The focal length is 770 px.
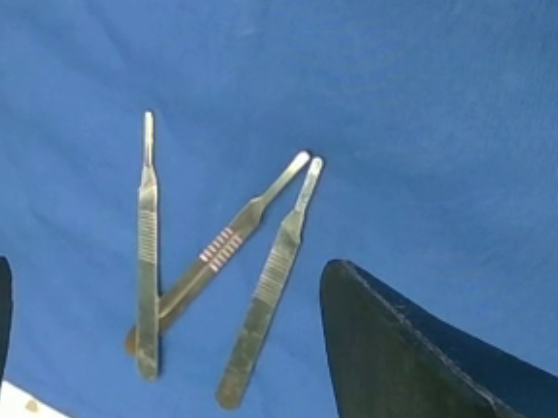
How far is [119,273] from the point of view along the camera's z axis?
1.084 feet

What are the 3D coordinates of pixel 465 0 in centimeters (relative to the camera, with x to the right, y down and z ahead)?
(5.6, -6.3, 23.9)

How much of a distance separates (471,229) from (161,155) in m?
0.119

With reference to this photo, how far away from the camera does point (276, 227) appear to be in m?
0.291

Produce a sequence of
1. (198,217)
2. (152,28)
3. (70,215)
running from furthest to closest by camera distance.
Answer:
(70,215) > (198,217) > (152,28)

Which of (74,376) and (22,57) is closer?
(22,57)

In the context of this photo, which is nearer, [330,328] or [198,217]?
[330,328]

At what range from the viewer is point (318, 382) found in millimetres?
308

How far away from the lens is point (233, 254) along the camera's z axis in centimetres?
30.3

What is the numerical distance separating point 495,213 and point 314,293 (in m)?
0.074

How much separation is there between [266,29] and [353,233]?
0.257 feet

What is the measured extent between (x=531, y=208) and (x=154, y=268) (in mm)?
151

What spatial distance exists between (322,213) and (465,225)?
0.050m

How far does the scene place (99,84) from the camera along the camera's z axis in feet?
0.984

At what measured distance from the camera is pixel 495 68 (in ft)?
0.794

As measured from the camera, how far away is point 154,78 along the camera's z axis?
11.39 inches

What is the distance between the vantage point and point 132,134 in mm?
302

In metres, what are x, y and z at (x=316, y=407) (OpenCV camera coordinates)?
(0.014, 0.079, 0.313)

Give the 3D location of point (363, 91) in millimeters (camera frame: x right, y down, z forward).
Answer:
(27, -39, 260)

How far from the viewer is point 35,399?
0.391 m

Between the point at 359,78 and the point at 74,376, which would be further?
the point at 74,376

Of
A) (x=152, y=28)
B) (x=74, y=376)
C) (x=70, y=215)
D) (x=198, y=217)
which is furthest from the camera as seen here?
(x=74, y=376)

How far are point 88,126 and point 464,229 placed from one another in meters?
0.153
